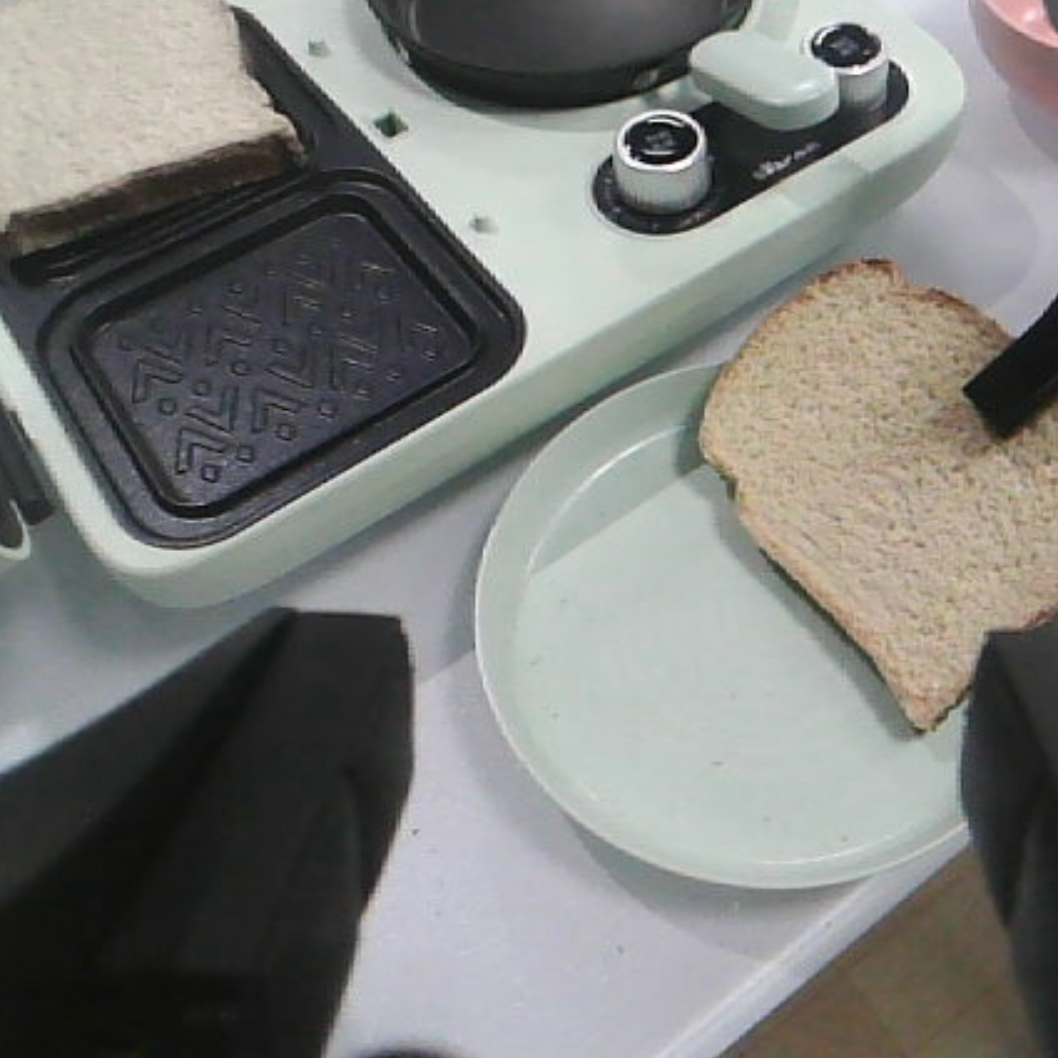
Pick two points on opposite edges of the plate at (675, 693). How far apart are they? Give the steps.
Real size ≈ 16.6 cm
Opposite edges: (540, 454), (840, 879)
Size in pixels = √((840 − 540)² + (879 − 454)²) = 520 px
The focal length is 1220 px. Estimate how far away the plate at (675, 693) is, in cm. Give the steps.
Distance from the camera = focal length × real size ÷ size in pixels = 1220 × 16.6 ÷ 520 = 38.9 cm
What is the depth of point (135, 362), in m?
0.40
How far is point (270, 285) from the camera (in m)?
0.42
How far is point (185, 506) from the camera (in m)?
0.36
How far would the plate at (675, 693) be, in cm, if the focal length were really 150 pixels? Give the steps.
Distance from the camera = focal length × real size ÷ size in pixels = 150 × 16.6 ÷ 520 = 4.8 cm
